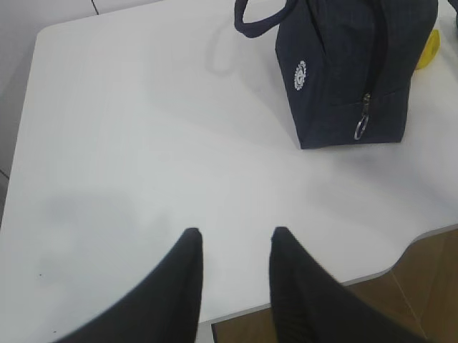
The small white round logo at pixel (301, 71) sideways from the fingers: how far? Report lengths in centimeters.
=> Around 8.2 centimeters right.
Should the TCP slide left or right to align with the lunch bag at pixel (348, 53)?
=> Right, judging by the image.
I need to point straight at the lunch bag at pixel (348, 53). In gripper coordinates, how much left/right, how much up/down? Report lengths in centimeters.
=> You'd move 11.3 centimeters right and 4.8 centimeters up.
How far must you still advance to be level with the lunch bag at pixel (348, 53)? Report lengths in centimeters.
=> 26.2 centimeters or so.
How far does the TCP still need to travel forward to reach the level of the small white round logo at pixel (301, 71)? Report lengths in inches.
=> 13.1 inches along the approach axis.
